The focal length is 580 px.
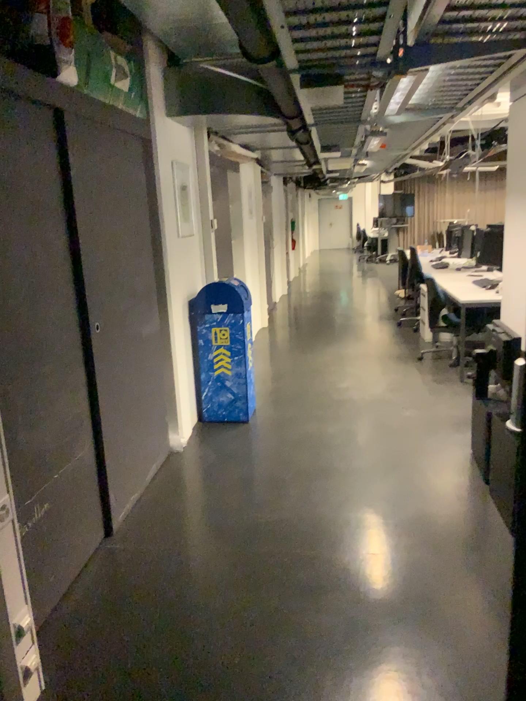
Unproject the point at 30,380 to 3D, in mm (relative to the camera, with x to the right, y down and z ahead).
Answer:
(-881, 144, 2215)

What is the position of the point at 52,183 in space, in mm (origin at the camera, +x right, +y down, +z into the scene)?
(-870, -661, 2416)

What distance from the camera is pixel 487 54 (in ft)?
7.87

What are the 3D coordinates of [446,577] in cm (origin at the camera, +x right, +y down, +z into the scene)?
(78, 99, 246)

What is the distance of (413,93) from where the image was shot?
314 centimetres

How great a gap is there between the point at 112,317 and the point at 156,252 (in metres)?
0.91

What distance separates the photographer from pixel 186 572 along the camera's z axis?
8.50ft

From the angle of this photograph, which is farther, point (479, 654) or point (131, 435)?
point (131, 435)

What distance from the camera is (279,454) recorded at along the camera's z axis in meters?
3.80

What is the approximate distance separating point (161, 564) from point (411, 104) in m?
2.88

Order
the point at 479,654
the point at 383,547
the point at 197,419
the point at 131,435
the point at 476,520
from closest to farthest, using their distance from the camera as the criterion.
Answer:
the point at 479,654, the point at 383,547, the point at 476,520, the point at 131,435, the point at 197,419

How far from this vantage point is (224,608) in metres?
2.34

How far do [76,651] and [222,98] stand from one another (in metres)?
3.29

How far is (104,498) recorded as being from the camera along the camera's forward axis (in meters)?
2.86

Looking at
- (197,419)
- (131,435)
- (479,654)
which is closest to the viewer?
(479,654)

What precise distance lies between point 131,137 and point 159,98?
1.32ft

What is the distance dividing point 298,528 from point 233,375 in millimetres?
1682

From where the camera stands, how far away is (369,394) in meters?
4.89

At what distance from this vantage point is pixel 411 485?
10.8 ft

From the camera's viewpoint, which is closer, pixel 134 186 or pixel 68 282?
pixel 68 282

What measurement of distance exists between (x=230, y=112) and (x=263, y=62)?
58.0 inches

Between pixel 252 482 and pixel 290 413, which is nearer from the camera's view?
pixel 252 482

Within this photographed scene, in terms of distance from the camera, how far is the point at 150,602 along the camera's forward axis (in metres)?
2.39
